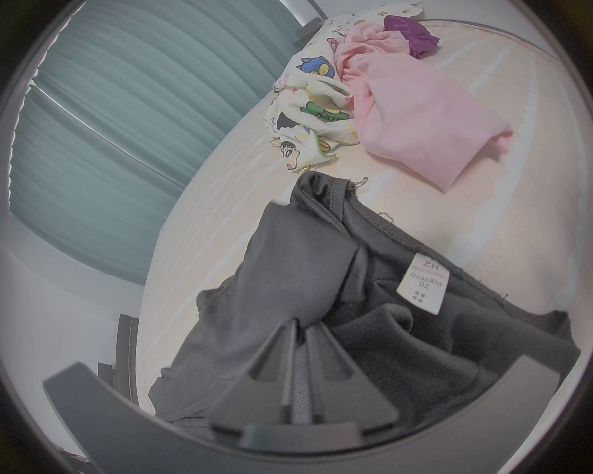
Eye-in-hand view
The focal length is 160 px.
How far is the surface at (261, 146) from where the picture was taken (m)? 0.299 m
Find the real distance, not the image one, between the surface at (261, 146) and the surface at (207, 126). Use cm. 115.6 cm
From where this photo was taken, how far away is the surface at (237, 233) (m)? 0.209 m
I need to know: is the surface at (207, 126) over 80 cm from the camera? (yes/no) Yes
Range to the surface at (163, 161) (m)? 1.002 m
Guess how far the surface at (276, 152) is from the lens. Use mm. 242 mm
